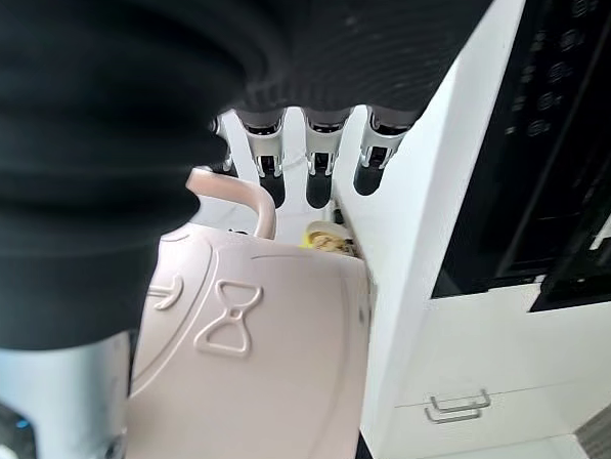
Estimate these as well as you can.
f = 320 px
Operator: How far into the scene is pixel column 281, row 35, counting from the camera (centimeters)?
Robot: 5.9 centimetres
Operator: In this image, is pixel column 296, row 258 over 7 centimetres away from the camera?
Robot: yes
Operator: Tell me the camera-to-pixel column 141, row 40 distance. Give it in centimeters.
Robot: 4.3 centimetres
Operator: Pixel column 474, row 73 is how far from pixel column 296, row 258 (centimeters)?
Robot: 25.9 centimetres
